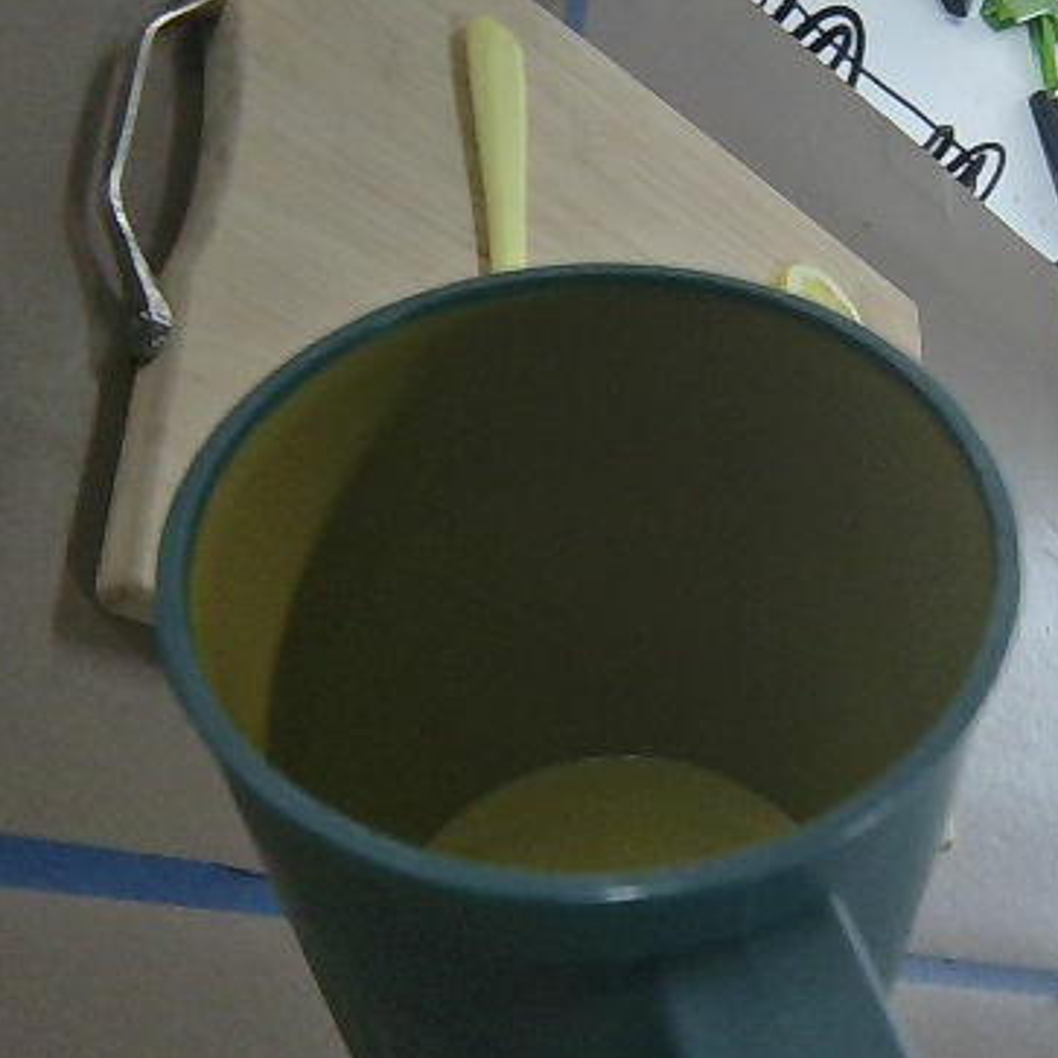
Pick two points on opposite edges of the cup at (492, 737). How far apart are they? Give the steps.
Real size ≈ 5.9 cm
Endpoints: (205, 737), (960, 737)
Size in the image = 960 - 205 = 755 px
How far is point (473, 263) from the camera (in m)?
0.39
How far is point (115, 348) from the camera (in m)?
0.31
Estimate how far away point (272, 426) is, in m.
0.13
